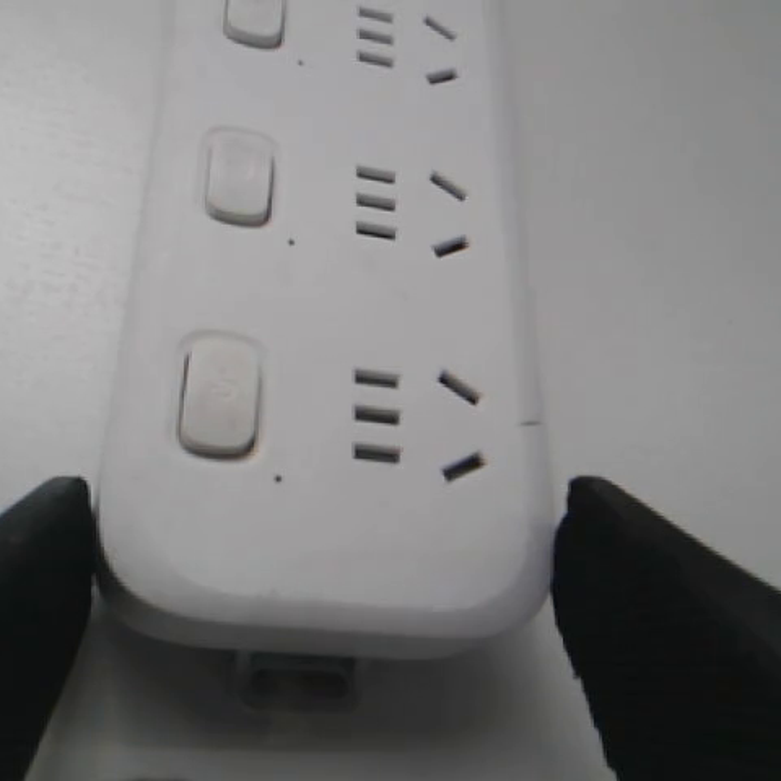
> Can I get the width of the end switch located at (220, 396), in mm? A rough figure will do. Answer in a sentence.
Width-wise, the end switch located at (220, 396) comes in at 12 mm.
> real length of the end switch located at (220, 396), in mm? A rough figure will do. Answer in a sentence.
At full length, the end switch located at (220, 396) measures close to 20 mm.
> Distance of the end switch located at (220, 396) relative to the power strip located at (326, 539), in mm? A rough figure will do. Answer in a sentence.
As the crow flies, the power strip located at (326, 539) to the end switch located at (220, 396) is 27 mm.
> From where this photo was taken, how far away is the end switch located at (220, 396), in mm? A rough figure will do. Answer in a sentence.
The distance between the lens and the end switch located at (220, 396) is 123 mm.
